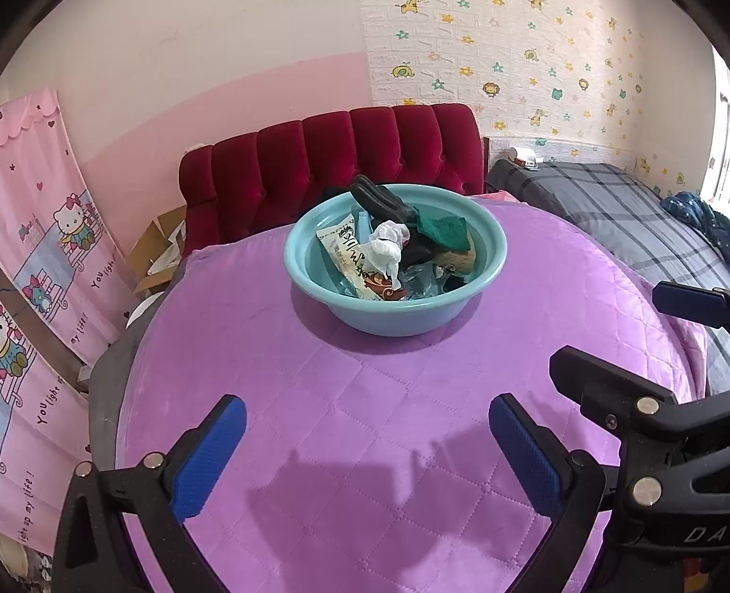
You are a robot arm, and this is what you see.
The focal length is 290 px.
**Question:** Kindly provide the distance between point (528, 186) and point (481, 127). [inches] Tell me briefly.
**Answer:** Somewhere around 14.9 inches.

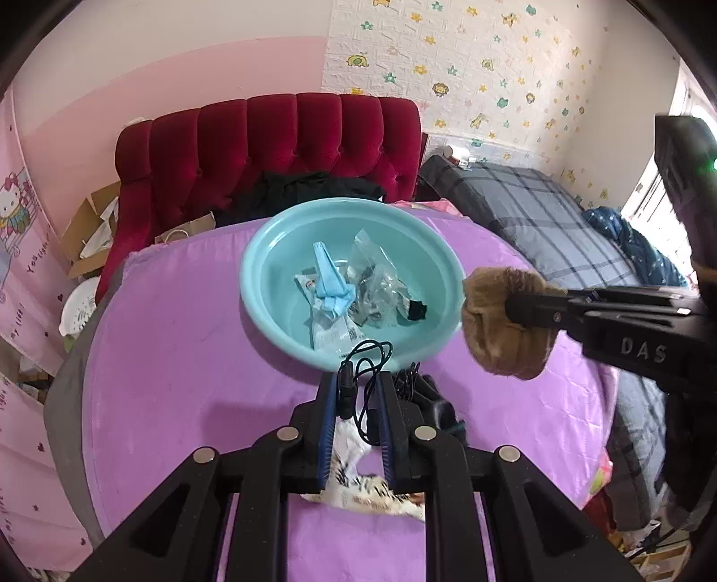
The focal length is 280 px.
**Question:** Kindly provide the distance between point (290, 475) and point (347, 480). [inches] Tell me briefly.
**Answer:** Somewhere around 8.7 inches.

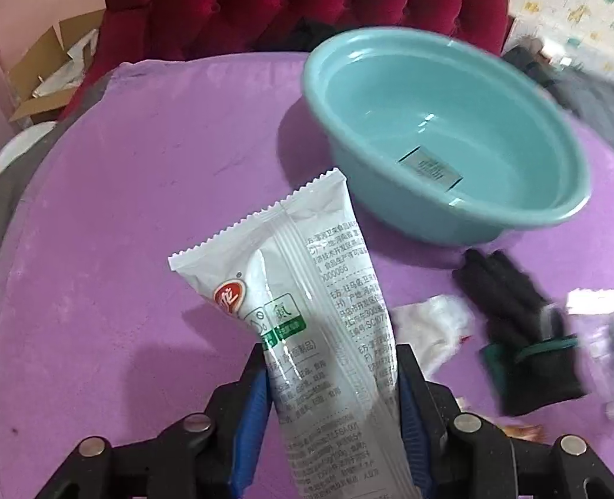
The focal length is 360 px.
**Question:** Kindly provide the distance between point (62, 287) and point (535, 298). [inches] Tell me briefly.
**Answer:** Somewhere around 14.9 inches.

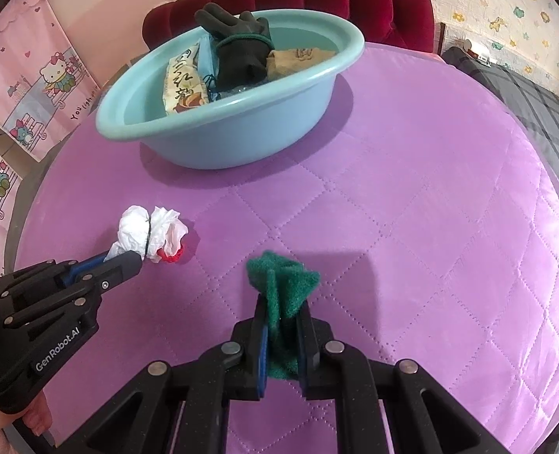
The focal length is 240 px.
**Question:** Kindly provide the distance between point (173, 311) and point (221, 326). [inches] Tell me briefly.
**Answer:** Somewhere around 1.7 inches.

